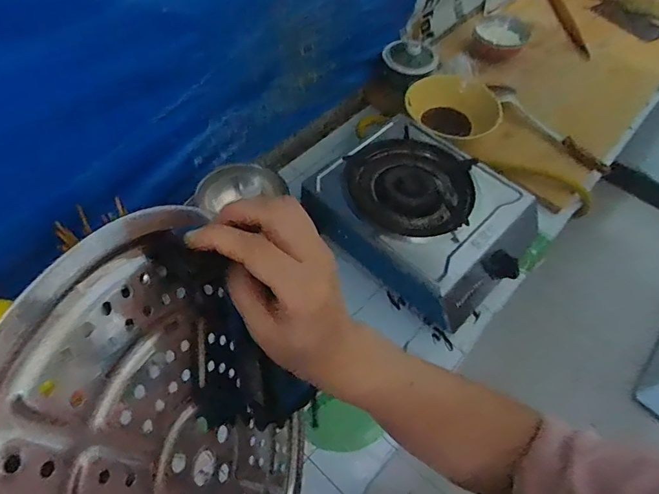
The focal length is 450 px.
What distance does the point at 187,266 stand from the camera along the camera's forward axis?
24.9cm

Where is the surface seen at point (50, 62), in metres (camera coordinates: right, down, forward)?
(-0.322, -0.213, 0.501)

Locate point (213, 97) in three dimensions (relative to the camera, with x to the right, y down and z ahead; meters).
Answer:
(-0.186, -0.239, 0.705)

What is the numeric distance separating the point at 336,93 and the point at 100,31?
58.8cm

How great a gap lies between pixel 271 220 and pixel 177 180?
20.65 inches

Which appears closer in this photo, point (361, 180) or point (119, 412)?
point (119, 412)

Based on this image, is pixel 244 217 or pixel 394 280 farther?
pixel 394 280

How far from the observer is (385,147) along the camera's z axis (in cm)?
91.5

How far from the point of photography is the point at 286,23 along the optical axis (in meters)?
0.757

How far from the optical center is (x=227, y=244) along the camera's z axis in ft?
0.782

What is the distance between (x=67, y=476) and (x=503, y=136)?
1.085 metres

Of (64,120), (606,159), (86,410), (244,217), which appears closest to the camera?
(86,410)

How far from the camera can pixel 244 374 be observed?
29.2 cm

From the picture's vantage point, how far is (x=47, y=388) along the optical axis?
0.170m

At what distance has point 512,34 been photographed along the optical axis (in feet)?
3.779

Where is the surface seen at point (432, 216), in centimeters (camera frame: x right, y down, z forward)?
(18.0, -5.3, 79.5)

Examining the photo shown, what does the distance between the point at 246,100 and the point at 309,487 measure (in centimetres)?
62.6

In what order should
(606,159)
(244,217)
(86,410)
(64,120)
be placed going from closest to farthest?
1. (86,410)
2. (244,217)
3. (64,120)
4. (606,159)

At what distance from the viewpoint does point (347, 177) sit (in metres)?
0.814

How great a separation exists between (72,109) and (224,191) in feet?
0.758

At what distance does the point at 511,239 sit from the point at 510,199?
110 millimetres

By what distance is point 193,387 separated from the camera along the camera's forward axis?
0.824 feet
